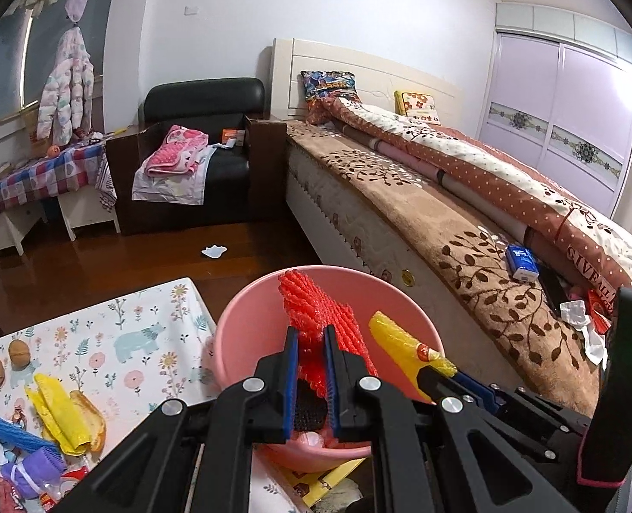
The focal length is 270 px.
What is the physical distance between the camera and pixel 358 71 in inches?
63.05

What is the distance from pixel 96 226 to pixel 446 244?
1.79m

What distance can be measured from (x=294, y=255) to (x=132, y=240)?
87.8cm

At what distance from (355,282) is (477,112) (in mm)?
2989

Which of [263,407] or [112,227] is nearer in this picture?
[263,407]

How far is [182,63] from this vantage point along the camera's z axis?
1.30 meters

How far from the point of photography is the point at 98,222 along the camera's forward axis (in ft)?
3.72

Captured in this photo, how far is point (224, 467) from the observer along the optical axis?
0.04 m

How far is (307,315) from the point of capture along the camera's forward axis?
5.27 inches

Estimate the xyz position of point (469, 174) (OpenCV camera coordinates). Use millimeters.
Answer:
(407, -221, 599)

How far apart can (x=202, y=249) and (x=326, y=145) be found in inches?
28.65

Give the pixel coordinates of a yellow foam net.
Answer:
(405, 346)

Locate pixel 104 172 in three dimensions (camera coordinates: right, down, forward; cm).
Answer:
(-102.1, -42.5, 94.2)

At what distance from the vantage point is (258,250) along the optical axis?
121.4 cm

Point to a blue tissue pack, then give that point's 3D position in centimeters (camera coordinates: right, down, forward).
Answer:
(521,262), at (37.4, 0.6, 37.6)

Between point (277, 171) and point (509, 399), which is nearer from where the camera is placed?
point (509, 399)

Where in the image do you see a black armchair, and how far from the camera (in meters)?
[226, 175], 1.191 meters

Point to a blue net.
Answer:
[13, 432]

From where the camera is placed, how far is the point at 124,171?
3.253 feet

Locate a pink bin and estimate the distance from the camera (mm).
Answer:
(246, 320), 271 mm

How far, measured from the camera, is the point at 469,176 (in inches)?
23.70

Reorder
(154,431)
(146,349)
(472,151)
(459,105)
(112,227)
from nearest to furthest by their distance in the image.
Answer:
(154,431) < (146,349) < (472,151) < (112,227) < (459,105)

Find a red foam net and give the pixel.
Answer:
(315,307)
